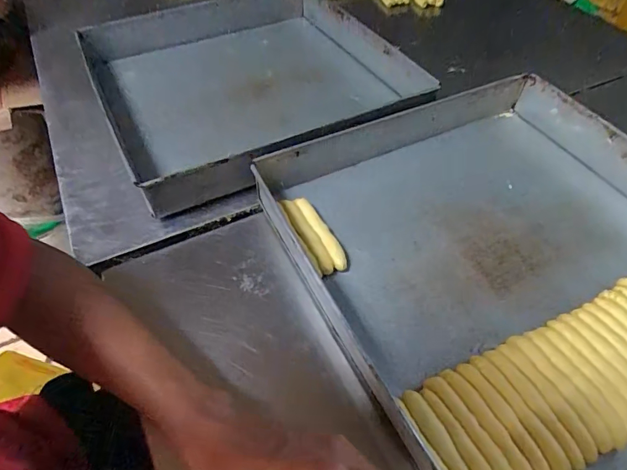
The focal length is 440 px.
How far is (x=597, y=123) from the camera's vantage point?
53.2 centimetres

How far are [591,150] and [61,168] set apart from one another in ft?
2.248

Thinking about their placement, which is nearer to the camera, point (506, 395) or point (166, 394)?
point (166, 394)

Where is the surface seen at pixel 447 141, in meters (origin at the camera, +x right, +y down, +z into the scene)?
(0.180, -0.125, 0.589)

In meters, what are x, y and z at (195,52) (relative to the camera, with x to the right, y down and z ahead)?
(-0.193, -0.299, 0.718)

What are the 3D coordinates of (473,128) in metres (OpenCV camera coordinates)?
(0.222, -0.148, 0.610)

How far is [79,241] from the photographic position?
0.511m

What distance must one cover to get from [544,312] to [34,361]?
0.713 m

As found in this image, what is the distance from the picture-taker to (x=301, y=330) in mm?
421

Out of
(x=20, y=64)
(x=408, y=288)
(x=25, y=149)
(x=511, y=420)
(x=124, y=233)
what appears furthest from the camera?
(x=25, y=149)

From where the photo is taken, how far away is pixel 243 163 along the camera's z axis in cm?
48.8

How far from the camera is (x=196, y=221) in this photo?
1.715 ft

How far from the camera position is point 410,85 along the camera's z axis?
73.3 cm

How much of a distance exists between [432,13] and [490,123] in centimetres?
43.7

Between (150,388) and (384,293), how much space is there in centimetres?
23.3

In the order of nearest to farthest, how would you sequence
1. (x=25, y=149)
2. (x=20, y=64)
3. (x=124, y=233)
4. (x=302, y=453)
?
1. (x=302, y=453)
2. (x=124, y=233)
3. (x=20, y=64)
4. (x=25, y=149)

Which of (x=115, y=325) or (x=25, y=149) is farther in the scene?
(x=25, y=149)

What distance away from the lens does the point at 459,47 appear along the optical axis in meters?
1.090

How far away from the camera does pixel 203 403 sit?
1.022ft

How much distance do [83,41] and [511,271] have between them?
71.3 cm

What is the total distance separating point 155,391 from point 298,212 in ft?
0.776

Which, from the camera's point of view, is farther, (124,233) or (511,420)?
(124,233)

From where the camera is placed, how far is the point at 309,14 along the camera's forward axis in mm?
858
